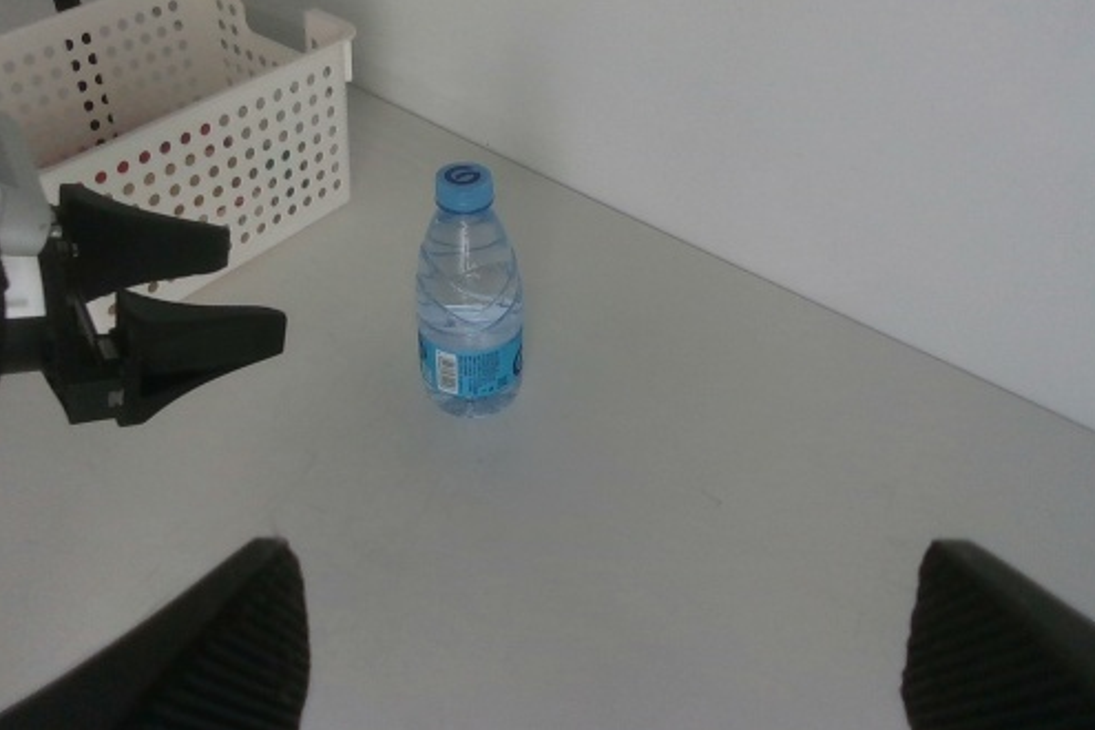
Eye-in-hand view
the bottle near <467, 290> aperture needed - 6.2cm
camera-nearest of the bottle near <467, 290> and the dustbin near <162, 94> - The bottle
